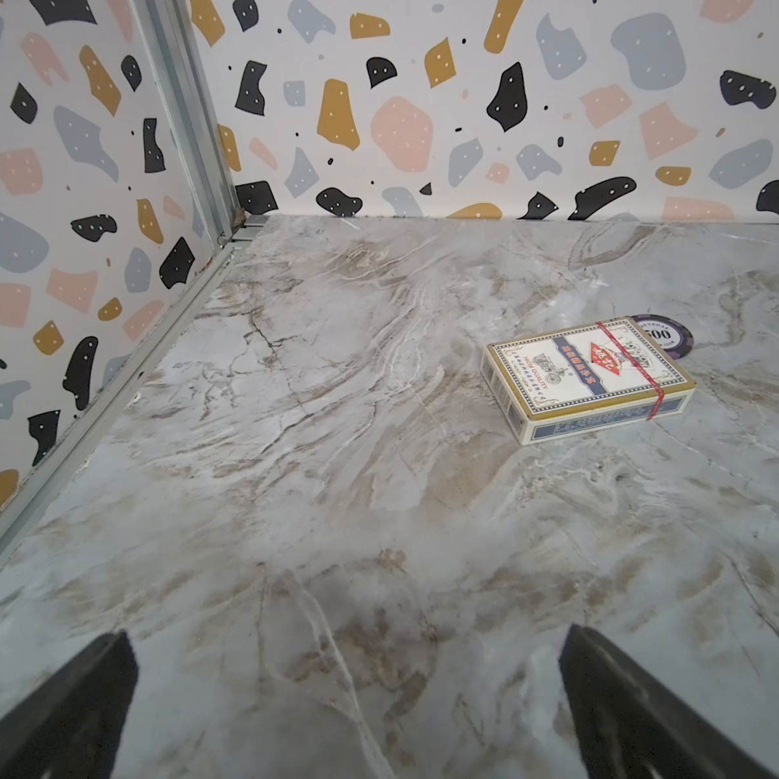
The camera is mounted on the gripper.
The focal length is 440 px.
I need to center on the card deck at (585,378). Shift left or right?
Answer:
For the card deck at (585,378), it's right.
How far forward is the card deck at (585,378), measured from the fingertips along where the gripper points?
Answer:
15.1 cm more.
